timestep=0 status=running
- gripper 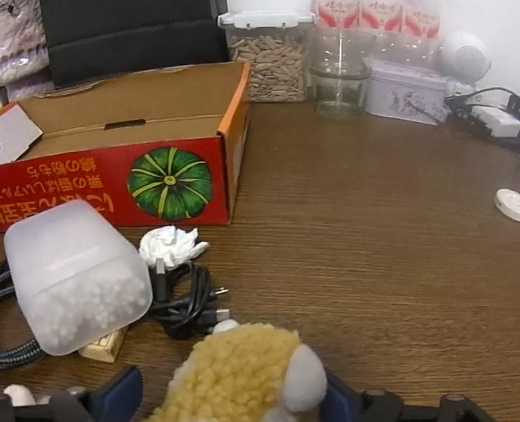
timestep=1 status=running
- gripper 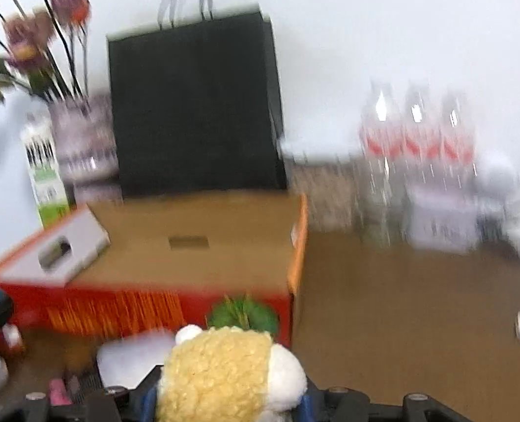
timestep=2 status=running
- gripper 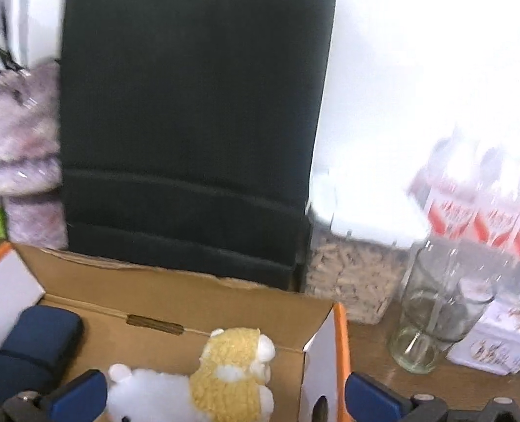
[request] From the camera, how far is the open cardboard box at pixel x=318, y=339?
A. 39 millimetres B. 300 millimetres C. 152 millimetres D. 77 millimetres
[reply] B
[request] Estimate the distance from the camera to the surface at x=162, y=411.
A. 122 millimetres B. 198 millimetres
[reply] B
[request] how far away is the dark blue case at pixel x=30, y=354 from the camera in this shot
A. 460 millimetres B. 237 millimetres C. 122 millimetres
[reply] B
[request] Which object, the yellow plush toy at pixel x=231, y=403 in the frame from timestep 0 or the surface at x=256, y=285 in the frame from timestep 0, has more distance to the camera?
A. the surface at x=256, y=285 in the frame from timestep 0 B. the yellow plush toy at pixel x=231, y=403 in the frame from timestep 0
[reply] A
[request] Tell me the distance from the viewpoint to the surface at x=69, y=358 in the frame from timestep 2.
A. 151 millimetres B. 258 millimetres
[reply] B
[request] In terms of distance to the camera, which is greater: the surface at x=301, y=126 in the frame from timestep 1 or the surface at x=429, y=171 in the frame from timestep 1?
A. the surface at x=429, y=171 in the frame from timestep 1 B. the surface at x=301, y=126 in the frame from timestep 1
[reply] B
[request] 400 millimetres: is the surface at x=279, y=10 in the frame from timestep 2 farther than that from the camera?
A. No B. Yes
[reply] A
